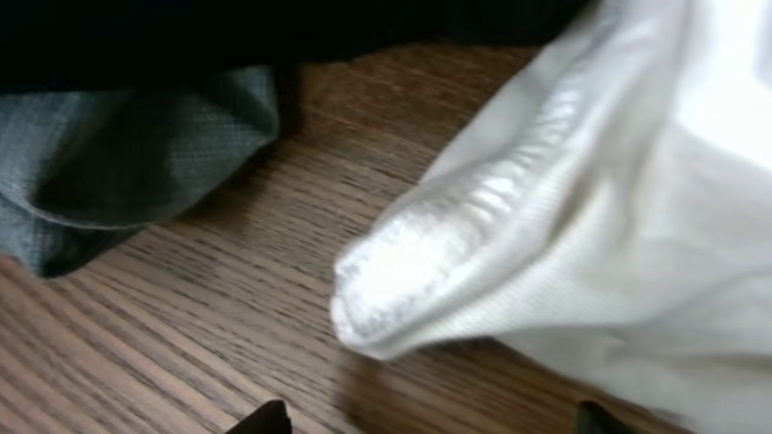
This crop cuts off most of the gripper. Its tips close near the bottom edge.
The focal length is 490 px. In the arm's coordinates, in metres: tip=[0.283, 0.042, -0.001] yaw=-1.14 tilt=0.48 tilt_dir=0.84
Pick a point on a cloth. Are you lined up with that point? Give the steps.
Cloth: pixel (85, 163)
Where the gripper would land: (441, 407)
Gap right in the picture ≈ -0.055 m
Gap up in the picture ≈ 0.048 m
Picture right, in the arm's axes = (cos(yaw), sin(yaw)) = (cos(-1.14), sin(-1.14)) = (0.418, -0.909)
Picture up, in the arm's axes = (-sin(yaw), cos(yaw)) = (0.909, 0.418)
Move = gap right × picture right + gap up × picture up = -0.055 × (0.418, -0.909) + 0.048 × (0.909, 0.418) = (0.021, 0.070) m
Goal = tip + move = (0.283, 0.042) + (0.021, 0.070) = (0.304, 0.112) m
Length of the move = √(0.021² + 0.070²) = 0.073 m
Lined up (within 0.02 m)? 0.073 ≥ 0.02, so no
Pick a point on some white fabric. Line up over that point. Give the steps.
White fabric: pixel (653, 226)
Where the gripper would land: (441, 407)
Gap right in the picture ≈ 0.039 m
Gap up in the picture ≈ 0.038 m
Picture right, in the arm's axes = (cos(yaw), sin(yaw)) = (cos(-1.14), sin(-1.14)) = (0.418, -0.909)
Picture up, in the arm's axes = (-sin(yaw), cos(yaw)) = (0.909, 0.418)
Move = gap right × picture right + gap up × picture up = 0.039 × (0.418, -0.909) + 0.038 × (0.909, 0.418) = (0.051, -0.020) m
Goal = tip + move = (0.283, 0.042) + (0.051, -0.020) = (0.334, 0.022) m
Length of the move = √(0.051² + (-0.020)²) = 0.055 m
Lined up already (within 0.02 m)? 0.055 ≥ 0.02, so no
